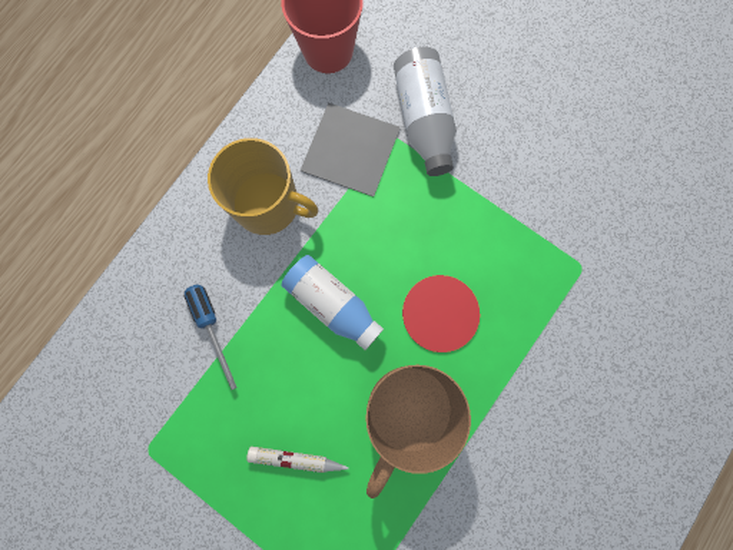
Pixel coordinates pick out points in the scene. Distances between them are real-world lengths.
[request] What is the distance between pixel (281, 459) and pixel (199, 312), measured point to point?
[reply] 175 millimetres
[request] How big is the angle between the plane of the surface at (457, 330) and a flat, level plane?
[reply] 0°
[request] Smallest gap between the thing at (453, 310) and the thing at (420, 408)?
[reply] 22 millimetres
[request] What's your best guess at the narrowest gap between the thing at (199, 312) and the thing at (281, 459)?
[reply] 62 millimetres
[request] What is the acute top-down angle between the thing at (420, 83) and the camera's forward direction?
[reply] 10°
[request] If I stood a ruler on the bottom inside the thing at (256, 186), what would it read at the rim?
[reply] 80 millimetres
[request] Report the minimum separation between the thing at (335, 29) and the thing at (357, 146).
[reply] 39 millimetres
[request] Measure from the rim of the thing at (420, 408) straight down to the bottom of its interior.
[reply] 89 millimetres
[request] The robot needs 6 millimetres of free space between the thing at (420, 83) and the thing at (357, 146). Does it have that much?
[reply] yep
